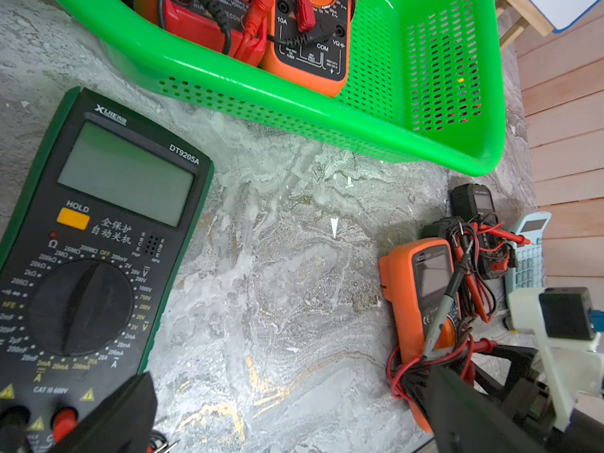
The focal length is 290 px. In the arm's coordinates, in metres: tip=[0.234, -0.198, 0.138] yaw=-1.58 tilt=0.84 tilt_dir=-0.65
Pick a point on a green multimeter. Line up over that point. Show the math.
Green multimeter: at (60, 324)
Where the gripper would land: (189, 325)
Offset right in the image ≈ -0.069 m
Offset up in the image ≈ 0.010 m
Image right, in the arm's axes = (cos(yaw), sin(yaw)) = (cos(-1.58), sin(-1.58)) = (-0.009, -1.000)
Image up, in the arm's axes = (-sin(yaw), cos(yaw)) = (1.000, -0.009)
Move = offset right × image right + offset up × image up = -0.069 × (-0.009, -1.000) + 0.010 × (1.000, -0.009) = (0.011, 0.069) m
Target = tip + move = (0.234, -0.198) + (0.011, 0.069) = (0.245, -0.129) m
Distance to move = √(0.011² + 0.069²) = 0.070 m
Lined up before the move (within 0.02 m)? 0.070 ≥ 0.02, so no
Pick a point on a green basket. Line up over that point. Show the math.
Green basket: at (417, 106)
Where the gripper would land: (189, 325)
Offset right in the image ≈ 0.241 m
Offset up in the image ≈ 0.209 m
Image right, in the arm's axes = (cos(yaw), sin(yaw)) = (cos(-1.58), sin(-1.58)) = (-0.009, -1.000)
Image up, in the arm's axes = (-sin(yaw), cos(yaw)) = (1.000, -0.009)
Move = offset right × image right + offset up × image up = 0.241 × (-0.009, -1.000) + 0.209 × (1.000, -0.009) = (0.207, -0.243) m
Target = tip + move = (0.234, -0.198) + (0.207, -0.243) = (0.441, -0.441) m
Distance to move = √(0.207² + (-0.243)²) = 0.319 m
Lined up before the move (within 0.02 m)? 0.319 ≥ 0.02, so no
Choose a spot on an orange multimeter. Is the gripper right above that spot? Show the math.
Orange multimeter: at (417, 267)
Where the gripper would land: (189, 325)
Offset right in the image ≈ 0.201 m
Offset up in the image ≈ 0.036 m
Image right, in the arm's axes = (cos(yaw), sin(yaw)) = (cos(-1.58), sin(-1.58)) = (-0.009, -1.000)
Image up, in the arm's axes = (-sin(yaw), cos(yaw)) = (1.000, -0.009)
Move = offset right × image right + offset up × image up = 0.201 × (-0.009, -1.000) + 0.036 × (1.000, -0.009) = (0.034, -0.201) m
Target = tip + move = (0.234, -0.198) + (0.034, -0.201) = (0.268, -0.399) m
Distance to move = √(0.034² + (-0.201)²) = 0.204 m
Lined up (within 0.02 m)? 0.204 ≥ 0.02, so no
